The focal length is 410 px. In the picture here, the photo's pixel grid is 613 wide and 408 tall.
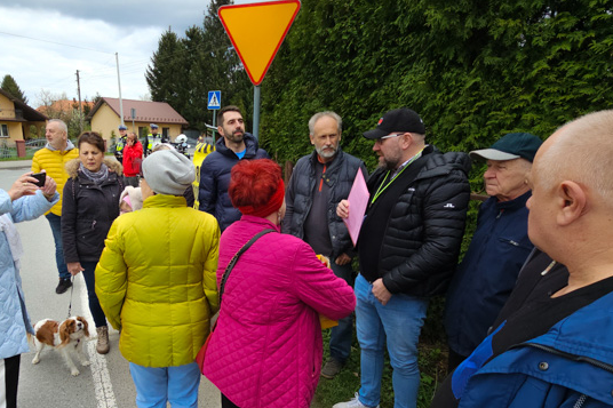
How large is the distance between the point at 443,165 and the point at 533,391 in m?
1.60

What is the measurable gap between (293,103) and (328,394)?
163 inches

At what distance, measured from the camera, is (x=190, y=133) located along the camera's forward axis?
35664 millimetres

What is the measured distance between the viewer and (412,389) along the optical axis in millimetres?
2564

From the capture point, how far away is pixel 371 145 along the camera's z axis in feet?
14.3

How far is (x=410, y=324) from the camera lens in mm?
2525

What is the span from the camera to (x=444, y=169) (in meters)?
2.38

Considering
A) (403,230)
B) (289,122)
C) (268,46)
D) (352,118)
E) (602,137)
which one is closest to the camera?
(602,137)

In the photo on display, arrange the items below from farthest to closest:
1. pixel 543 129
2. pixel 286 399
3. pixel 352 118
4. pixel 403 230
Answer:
pixel 352 118, pixel 543 129, pixel 403 230, pixel 286 399

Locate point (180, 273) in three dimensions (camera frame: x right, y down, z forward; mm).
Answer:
(-646, 352, 1945)

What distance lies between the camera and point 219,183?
3.95m

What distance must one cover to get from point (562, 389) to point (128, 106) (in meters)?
50.0

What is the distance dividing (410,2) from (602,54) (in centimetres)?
139

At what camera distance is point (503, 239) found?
2.20m

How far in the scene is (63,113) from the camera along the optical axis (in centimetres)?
5454

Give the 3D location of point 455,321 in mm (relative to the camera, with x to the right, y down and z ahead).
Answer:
(800, 664, 2361)

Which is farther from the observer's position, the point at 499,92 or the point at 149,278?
the point at 499,92

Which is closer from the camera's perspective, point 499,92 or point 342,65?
point 499,92

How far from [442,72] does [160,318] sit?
2.90 m

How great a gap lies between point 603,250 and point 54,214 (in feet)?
17.3

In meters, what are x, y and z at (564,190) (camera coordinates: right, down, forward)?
(0.58, -0.02, 1.05)

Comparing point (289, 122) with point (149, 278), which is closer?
point (149, 278)

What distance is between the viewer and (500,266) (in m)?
2.18
